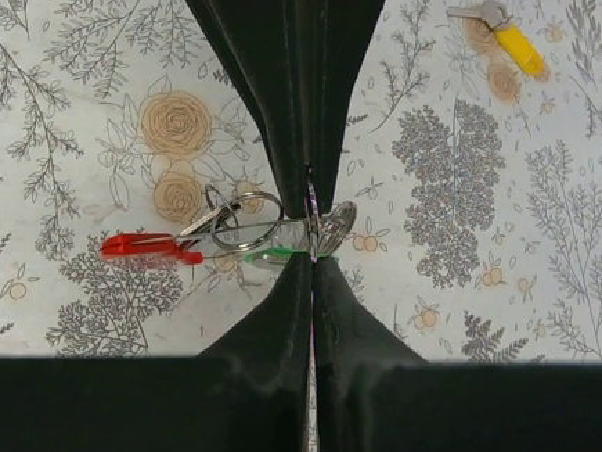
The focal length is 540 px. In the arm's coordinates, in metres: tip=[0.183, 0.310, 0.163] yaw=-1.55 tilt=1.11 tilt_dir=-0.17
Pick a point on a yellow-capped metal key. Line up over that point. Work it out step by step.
Yellow-capped metal key: at (491, 13)
Where the gripper would land: (211, 290)
Error right in the image: about 0.196 m
Error up in the image: about 0.203 m
Image right, in the arm's axes = (cos(yaw), sin(yaw)) = (cos(-1.55), sin(-1.55)) = (0.021, -1.000)
Image up, in the arm's axes = (-sin(yaw), cos(yaw)) = (1.000, 0.021)
Move = error right * image right + error up * image up = 0.196 * (0.021, -1.000) + 0.203 * (1.000, 0.021) = (0.207, -0.192) m
Goal = tip + move = (0.183, 0.310) + (0.207, -0.192) = (0.390, 0.118) m
Distance to move = sqrt(0.207^2 + (-0.192)^2) = 0.282 m
Lined up before moving (within 0.02 m)? 0.282 >= 0.02, so no
